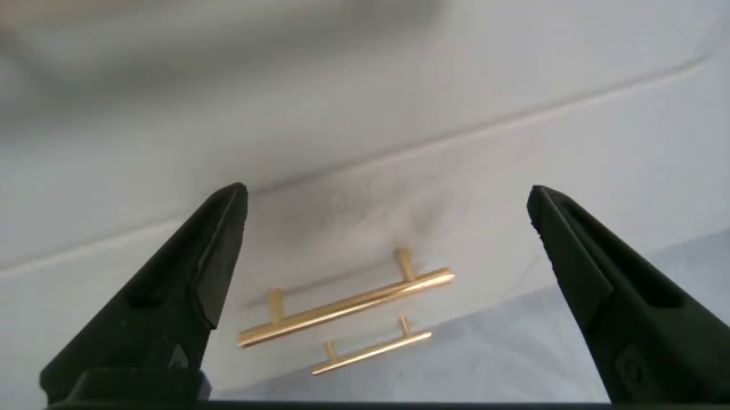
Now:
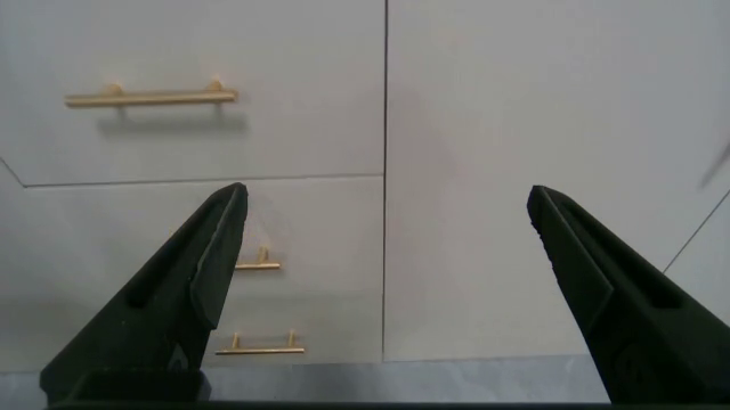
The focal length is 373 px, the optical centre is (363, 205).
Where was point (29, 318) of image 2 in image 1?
out of view
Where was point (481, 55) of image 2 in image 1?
out of view
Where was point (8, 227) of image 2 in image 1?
out of view
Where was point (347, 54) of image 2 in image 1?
out of view
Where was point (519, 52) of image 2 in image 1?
out of view
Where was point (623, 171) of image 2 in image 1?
out of view
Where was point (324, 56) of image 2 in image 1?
out of view
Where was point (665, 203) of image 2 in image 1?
out of view
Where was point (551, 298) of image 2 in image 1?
out of view
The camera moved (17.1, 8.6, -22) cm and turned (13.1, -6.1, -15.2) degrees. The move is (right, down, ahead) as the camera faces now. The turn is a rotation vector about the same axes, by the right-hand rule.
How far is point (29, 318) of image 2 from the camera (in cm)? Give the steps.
In image 1: out of view, so can't triangulate
Depth by eye ≈ 58.0 cm
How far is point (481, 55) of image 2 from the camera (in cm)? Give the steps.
In image 1: out of view, so can't triangulate
Depth by eye ≈ 28.6 cm
